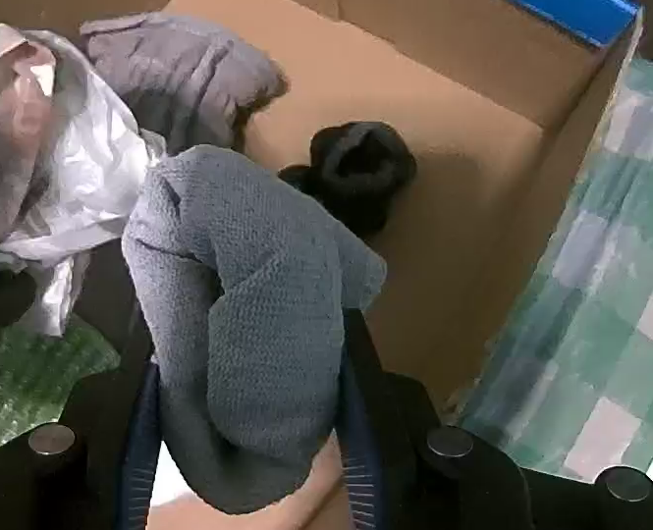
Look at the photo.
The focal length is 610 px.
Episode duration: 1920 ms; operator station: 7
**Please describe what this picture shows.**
A gripper holds a folded grey knitted fabric item above an open cardboard box, with a rolled black item, a grey bundle and clear plastic packaging nearby and a green and white checked surface to the right.

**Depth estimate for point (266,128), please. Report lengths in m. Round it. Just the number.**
0.29

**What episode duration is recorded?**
The recorded episode duration is 1920 ms.

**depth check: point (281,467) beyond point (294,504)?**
No.

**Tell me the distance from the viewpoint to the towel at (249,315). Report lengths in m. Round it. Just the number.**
0.09

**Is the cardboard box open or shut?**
Open

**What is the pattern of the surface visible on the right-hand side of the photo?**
Green and white checks

